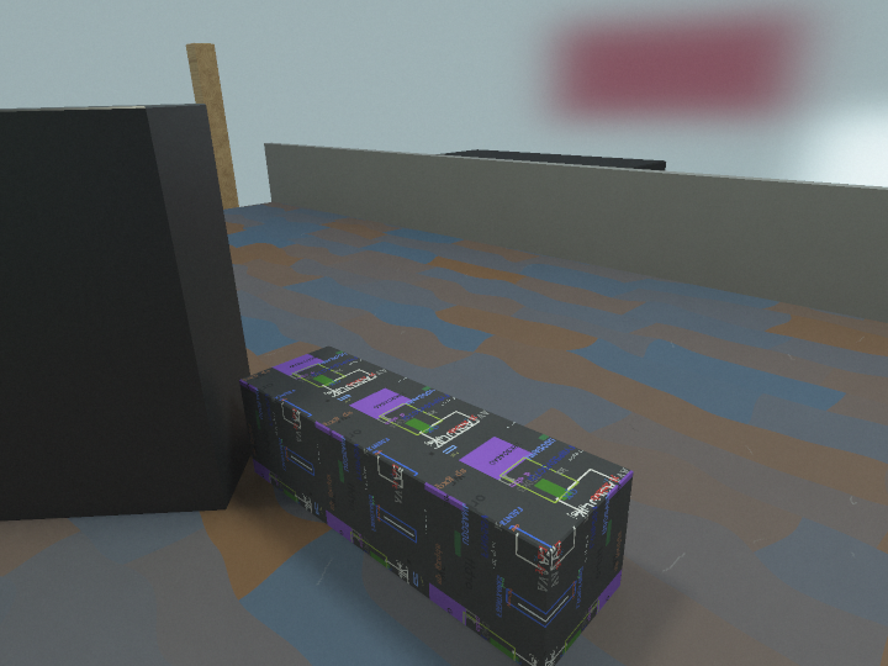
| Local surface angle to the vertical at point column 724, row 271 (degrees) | 0 |
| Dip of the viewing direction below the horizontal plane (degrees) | 22 |
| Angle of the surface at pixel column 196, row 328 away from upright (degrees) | 1 |
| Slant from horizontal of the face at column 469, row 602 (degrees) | 90 |
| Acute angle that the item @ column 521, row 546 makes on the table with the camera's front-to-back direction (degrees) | 47 |
